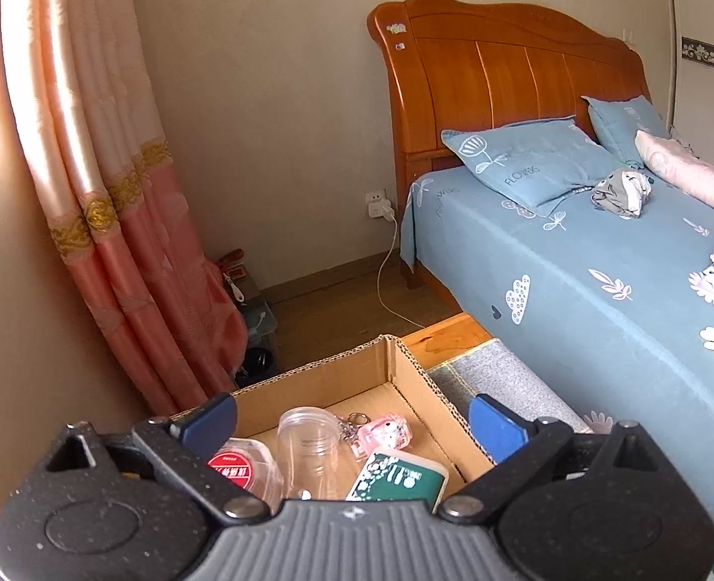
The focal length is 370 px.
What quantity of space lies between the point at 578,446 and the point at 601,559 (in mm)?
49

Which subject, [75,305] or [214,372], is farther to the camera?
[214,372]

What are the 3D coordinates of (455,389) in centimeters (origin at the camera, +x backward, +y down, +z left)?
(-37.4, 10.3, -10.3)

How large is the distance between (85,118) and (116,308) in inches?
12.16

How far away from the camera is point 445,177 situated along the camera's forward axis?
1146 mm

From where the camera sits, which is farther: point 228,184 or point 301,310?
point 301,310

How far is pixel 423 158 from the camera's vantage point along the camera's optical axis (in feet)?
3.83

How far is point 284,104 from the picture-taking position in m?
1.08

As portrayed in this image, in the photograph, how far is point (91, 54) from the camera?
397mm

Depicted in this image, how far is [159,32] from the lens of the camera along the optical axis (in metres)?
0.79

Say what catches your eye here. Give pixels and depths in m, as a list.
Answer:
- pink keychain [383, 431]: 0.293 m

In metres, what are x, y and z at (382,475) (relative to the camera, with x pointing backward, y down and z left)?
(-0.242, 0.130, -0.018)

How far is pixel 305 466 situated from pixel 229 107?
3.548 ft

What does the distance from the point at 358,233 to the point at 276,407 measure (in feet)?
3.84

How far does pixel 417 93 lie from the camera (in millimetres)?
1061

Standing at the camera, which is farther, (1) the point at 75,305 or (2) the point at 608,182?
(2) the point at 608,182

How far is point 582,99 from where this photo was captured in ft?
4.21

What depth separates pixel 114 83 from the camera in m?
0.51
